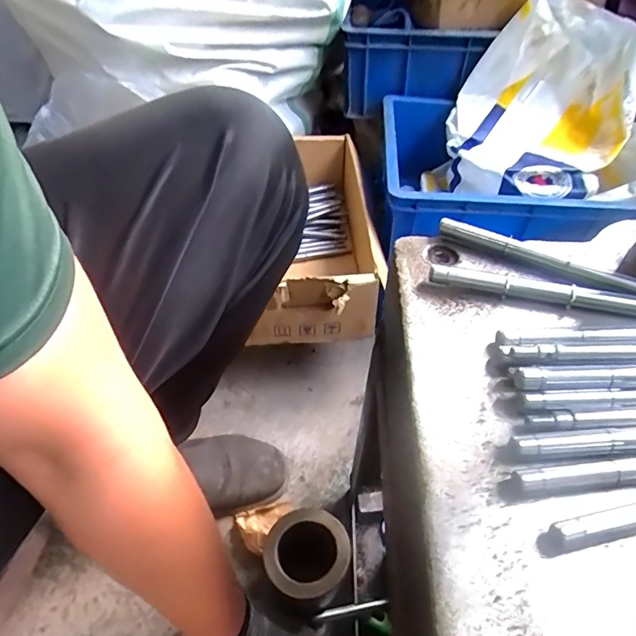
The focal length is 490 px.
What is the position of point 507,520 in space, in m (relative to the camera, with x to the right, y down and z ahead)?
(0.086, 0.092, 0.213)

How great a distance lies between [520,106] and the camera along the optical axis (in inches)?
31.18

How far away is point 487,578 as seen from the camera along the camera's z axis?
196mm

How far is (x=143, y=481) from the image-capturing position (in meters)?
0.31

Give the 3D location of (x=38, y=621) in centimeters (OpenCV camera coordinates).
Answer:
(-31.8, 34.7, 56.5)

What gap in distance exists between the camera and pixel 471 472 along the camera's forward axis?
228 millimetres

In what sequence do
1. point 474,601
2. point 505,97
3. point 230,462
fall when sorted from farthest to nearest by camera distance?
point 505,97
point 230,462
point 474,601

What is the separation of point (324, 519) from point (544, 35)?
2.476 feet

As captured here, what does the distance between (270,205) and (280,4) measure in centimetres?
56.6

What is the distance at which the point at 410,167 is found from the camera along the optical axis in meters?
0.89

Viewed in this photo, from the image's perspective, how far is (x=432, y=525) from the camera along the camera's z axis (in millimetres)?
211

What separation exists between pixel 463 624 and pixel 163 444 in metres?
0.21

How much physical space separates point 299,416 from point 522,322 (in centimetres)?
49.8

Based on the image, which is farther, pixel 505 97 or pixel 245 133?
pixel 505 97

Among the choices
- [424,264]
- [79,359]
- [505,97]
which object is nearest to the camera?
[79,359]

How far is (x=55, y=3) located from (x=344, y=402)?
0.73 meters

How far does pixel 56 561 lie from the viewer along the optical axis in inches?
23.91

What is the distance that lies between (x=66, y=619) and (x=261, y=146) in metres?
0.57

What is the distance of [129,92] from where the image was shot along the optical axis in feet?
2.64

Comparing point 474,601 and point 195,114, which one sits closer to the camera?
point 474,601

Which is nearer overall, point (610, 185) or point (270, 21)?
point (610, 185)

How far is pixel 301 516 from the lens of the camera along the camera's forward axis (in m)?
0.51

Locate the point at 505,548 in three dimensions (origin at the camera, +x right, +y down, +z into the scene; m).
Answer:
(0.082, 0.101, 0.205)
